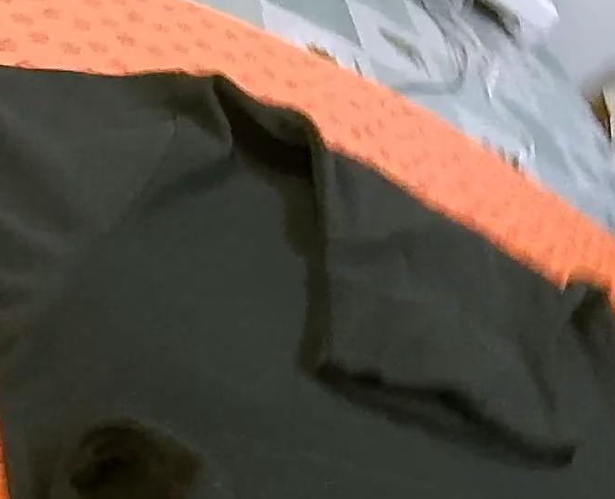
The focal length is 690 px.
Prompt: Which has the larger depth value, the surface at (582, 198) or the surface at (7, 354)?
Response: The surface at (582, 198)

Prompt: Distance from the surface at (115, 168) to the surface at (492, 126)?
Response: Approx. 45.5 centimeters

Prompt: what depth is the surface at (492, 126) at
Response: Approx. 64.4 centimeters

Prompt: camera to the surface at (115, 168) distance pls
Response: Approx. 27.9 centimeters

